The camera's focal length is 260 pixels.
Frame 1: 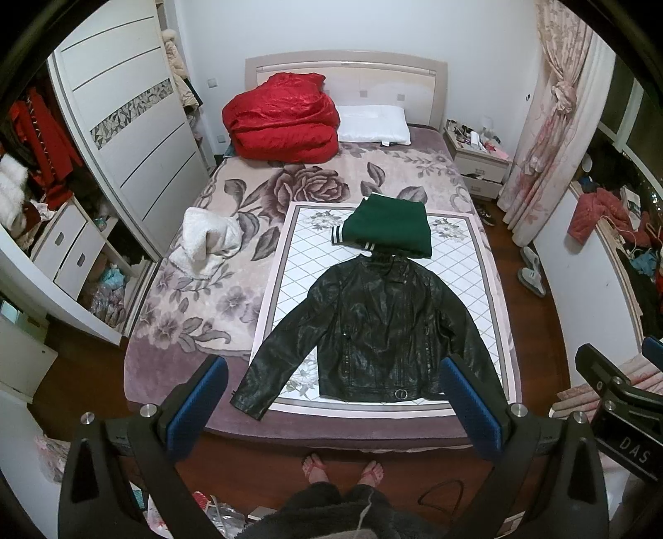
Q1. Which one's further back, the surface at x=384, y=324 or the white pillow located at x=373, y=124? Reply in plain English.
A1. The white pillow located at x=373, y=124 sits farther back.

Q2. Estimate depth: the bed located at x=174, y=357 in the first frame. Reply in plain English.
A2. The depth is 74.3 centimetres.

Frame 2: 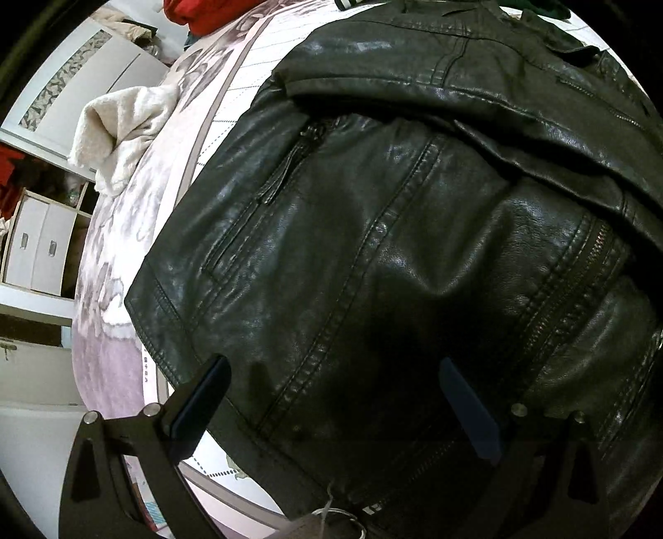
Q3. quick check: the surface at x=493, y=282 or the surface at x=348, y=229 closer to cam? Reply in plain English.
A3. Pretty sure it's the surface at x=493, y=282.

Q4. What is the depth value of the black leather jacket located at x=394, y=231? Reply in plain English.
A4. Approximately 14.8 centimetres.

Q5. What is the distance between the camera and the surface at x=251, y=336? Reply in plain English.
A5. The surface at x=251, y=336 sits about 16.5 centimetres away.

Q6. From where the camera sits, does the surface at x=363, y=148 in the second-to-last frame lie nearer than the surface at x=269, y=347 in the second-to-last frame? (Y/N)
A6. N

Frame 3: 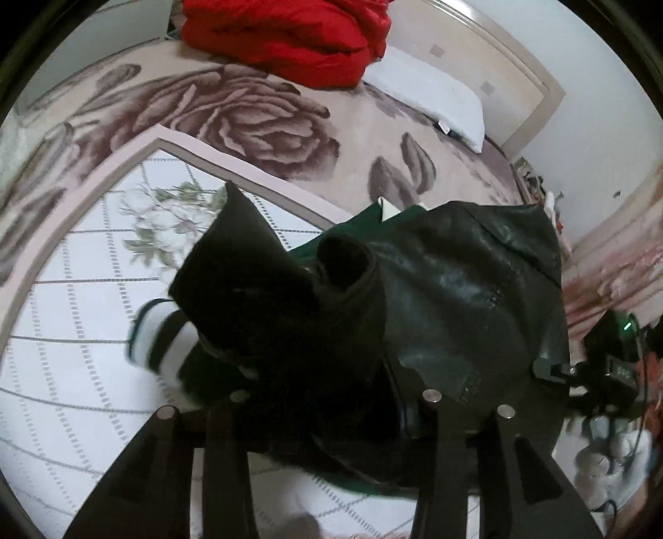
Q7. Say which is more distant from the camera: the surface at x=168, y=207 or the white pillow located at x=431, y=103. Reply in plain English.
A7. The white pillow located at x=431, y=103 is the more distant one.

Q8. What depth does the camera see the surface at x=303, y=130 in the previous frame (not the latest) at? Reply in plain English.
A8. It's 19.2 centimetres away.

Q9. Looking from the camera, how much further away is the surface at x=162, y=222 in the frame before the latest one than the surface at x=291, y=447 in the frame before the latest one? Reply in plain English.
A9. The gap is 11.8 centimetres.

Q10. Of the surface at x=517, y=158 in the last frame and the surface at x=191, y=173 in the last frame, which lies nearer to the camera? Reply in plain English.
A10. Should be the surface at x=191, y=173 in the last frame.

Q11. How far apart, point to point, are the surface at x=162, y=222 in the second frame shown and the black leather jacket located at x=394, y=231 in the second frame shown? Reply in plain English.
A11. That's roughly 27.5 centimetres.

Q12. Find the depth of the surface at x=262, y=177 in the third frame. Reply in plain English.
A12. The surface at x=262, y=177 in the third frame sits about 30.1 centimetres away.

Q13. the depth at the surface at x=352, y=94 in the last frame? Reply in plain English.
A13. About 55.6 centimetres.

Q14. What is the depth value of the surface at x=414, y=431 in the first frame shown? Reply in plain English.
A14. Depth: 63.9 centimetres.

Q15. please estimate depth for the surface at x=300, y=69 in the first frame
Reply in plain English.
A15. About 138.8 centimetres from the camera.

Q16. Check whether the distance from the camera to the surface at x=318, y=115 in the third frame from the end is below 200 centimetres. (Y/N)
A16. Y

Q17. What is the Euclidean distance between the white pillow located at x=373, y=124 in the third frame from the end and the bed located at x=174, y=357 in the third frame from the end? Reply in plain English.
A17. 173.5 centimetres

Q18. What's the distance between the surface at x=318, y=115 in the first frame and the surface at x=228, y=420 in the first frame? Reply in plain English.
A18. Around 153.5 centimetres, point to point.

